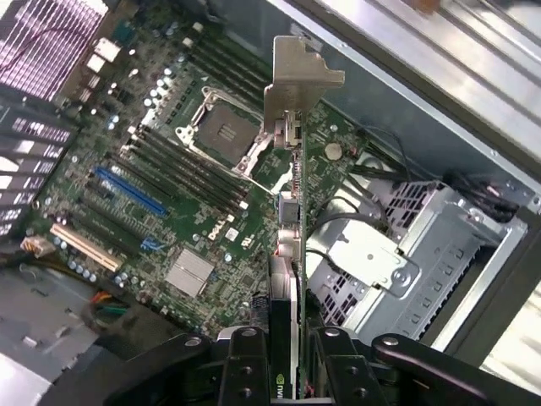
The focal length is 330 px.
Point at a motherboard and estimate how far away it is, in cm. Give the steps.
Pixel: (156, 206)
Opposite edges: (128, 292), (241, 47)
Size in the image = √((241 − 128)² + (292 − 47)²) = 270 px
Physical size ≈ 31.2 cm
Distance = focal length × physical size ÷ size in the image = 330 × 31.2 ÷ 270 = 38.1 cm
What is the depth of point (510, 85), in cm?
41.6
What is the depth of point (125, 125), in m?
0.378
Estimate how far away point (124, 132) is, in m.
0.379
